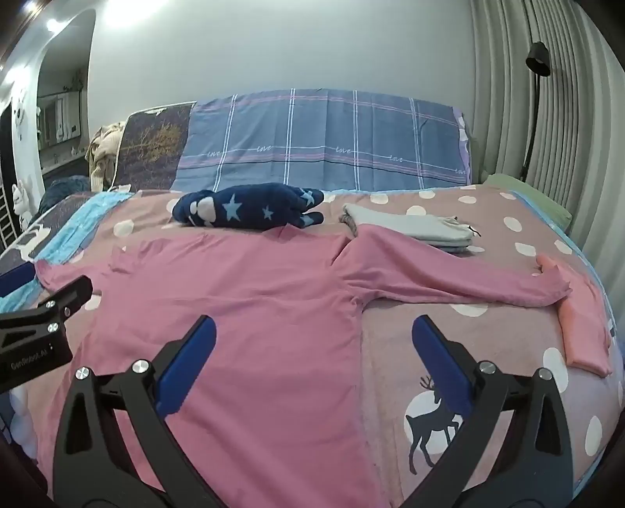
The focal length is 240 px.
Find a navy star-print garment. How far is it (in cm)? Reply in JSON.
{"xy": [261, 207], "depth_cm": 45.8}
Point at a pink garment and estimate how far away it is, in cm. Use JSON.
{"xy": [268, 422], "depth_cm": 16.9}
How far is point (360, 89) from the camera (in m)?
1.068
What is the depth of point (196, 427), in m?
0.151
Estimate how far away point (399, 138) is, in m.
1.021
